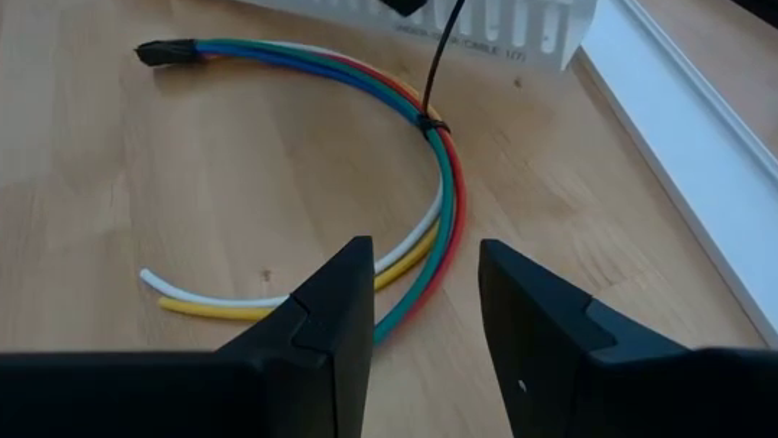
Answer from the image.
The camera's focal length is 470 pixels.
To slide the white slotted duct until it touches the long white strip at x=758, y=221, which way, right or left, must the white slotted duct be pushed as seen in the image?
right
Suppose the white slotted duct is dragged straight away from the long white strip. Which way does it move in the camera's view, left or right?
left
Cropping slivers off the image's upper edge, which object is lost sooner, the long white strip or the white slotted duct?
the white slotted duct
